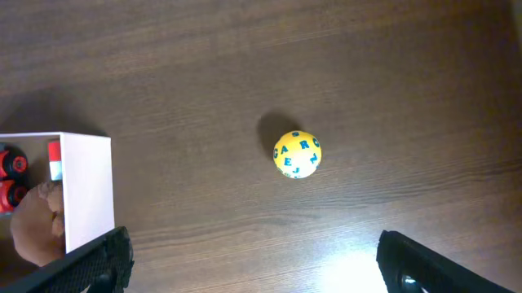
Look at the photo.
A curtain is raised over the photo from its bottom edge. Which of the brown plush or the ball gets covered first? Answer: the brown plush
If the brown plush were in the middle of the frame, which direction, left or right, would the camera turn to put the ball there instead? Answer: right
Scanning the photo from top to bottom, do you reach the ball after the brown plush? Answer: no
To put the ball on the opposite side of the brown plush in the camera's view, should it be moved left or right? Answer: left
